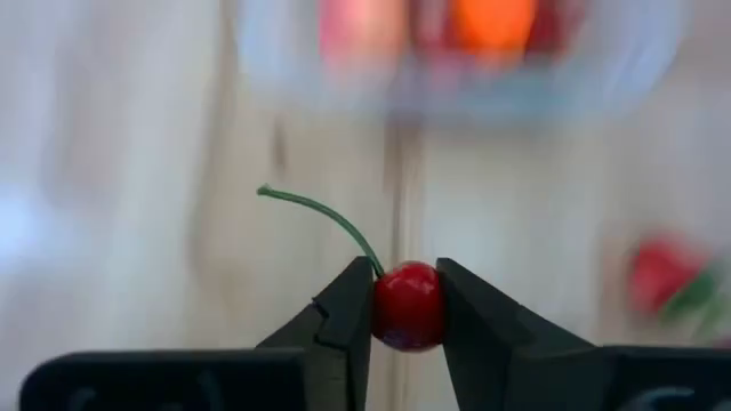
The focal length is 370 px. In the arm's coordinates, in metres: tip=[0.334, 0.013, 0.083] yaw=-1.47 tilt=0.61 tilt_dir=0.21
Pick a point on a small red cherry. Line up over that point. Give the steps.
Small red cherry: at (409, 303)
Spot straight below the gripper: (402, 273)
Gap right in the image: about 0.001 m
Gap up in the image: about -0.009 m
Image right, in the arm's axes = (cos(yaw), sin(yaw)) = (cos(-1.47), sin(-1.47)) = (0.101, -0.995)
Image up, in the arm's axes = (-sin(yaw), cos(yaw)) = (0.995, 0.101)
Move = gap right * image right + gap up * image up = 0.001 * (0.101, -0.995) + (-0.009) * (0.995, 0.101) = (-0.009, -0.002) m
New position = tip + move = (0.334, 0.013) + (-0.009, -0.002) = (0.325, 0.011) m
Length of the move = sqrt((-0.009)^2 + (-0.002)^2) = 0.009 m
Lined up to begin with (within 0.02 m)? 0.009 < 0.02, so yes
